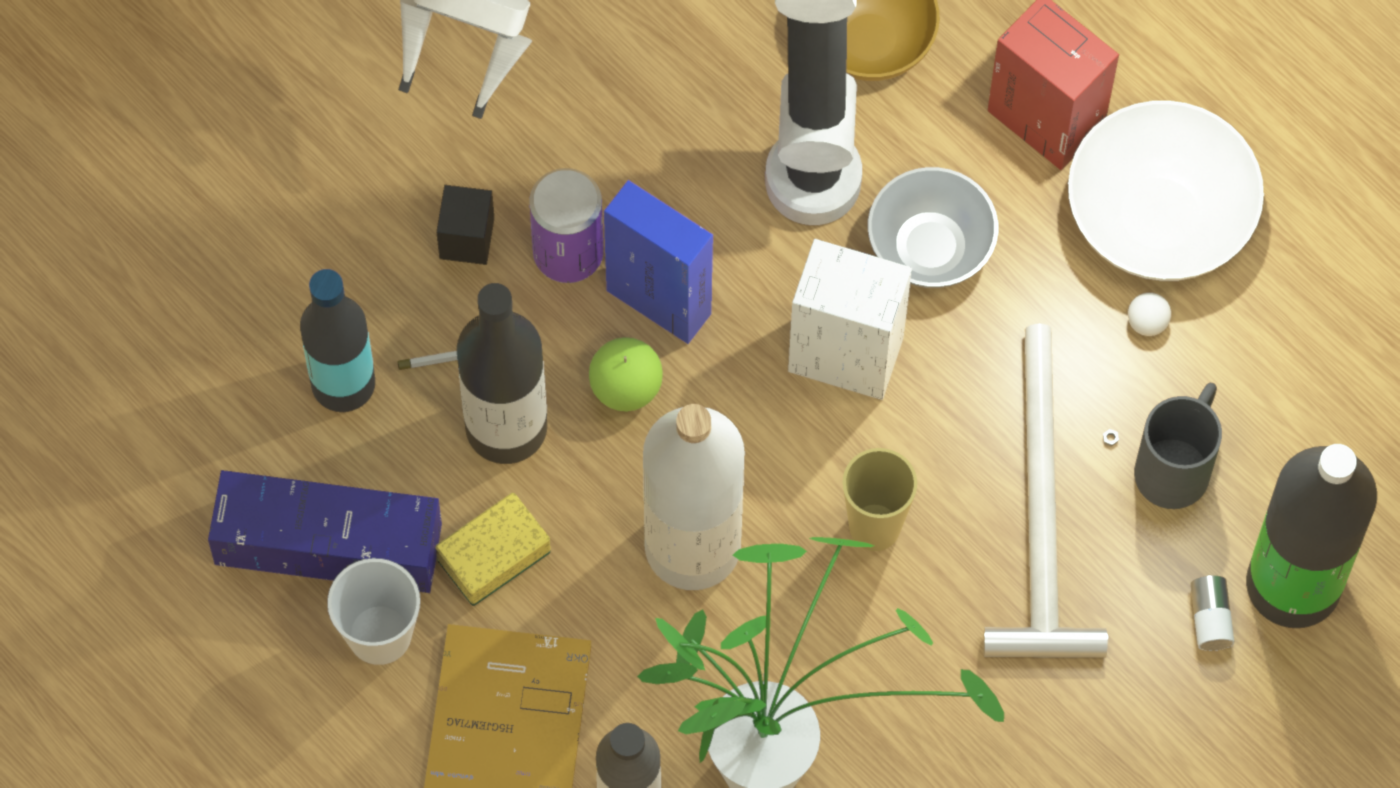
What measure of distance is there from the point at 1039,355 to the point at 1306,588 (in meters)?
0.35

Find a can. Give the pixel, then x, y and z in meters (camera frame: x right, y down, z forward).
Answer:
(566, 225), at (-0.121, -0.153, 4.310)

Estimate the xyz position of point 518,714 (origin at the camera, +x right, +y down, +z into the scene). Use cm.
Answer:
(-16.3, 28.8, 425.2)

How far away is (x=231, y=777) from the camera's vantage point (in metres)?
4.24

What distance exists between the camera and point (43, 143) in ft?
14.67

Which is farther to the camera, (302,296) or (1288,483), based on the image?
(302,296)

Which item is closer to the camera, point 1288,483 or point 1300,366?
point 1288,483

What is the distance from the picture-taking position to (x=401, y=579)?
4.23 metres

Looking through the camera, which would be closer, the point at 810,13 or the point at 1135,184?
the point at 810,13

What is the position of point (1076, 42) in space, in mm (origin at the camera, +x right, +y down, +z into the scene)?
(345, -322, 4343)

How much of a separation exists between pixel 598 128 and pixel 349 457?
1.323 ft

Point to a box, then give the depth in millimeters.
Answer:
(658,262), 4268 millimeters

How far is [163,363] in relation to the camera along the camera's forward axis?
439.0cm

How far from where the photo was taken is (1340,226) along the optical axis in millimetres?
4446

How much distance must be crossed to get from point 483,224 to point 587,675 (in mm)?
433

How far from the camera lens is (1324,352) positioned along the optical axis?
173.18 inches

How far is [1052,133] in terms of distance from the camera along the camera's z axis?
4414 mm

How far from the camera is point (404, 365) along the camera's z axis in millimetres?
4381

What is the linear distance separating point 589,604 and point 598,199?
1.211ft
